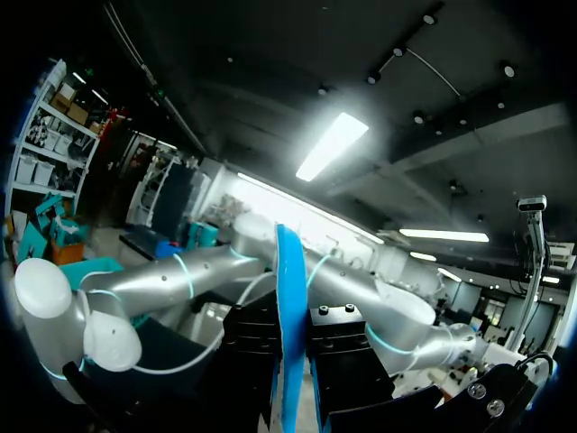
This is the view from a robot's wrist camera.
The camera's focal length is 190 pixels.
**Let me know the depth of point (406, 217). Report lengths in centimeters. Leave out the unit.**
429.9

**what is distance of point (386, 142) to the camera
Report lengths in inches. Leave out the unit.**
97.4

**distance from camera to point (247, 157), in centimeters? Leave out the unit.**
521.2

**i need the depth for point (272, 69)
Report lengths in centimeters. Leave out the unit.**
208.5

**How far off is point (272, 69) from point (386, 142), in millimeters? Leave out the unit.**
2011

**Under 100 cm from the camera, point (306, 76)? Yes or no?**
No

